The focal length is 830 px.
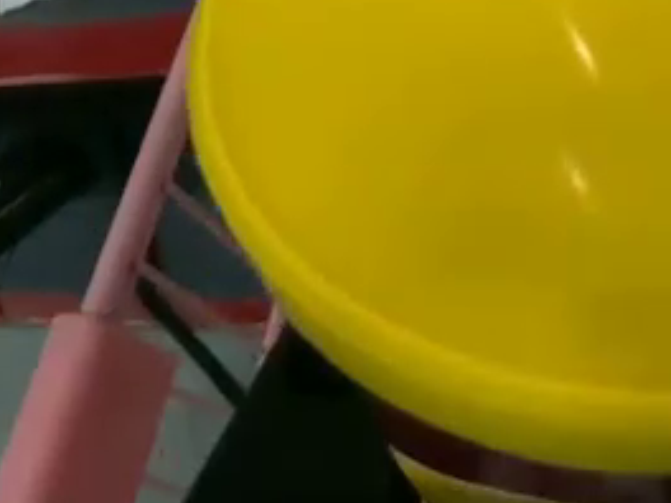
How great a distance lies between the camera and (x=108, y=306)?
0.188 metres

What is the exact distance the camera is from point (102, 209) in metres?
1.047

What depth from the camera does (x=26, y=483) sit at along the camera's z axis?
0.559 feet

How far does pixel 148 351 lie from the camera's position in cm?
19.6

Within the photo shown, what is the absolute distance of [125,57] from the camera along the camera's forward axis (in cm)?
57.9

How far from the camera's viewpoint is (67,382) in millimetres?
177

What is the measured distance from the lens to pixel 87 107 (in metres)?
1.111

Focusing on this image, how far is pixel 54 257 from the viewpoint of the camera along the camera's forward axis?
105.4cm

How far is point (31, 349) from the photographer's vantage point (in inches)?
43.80
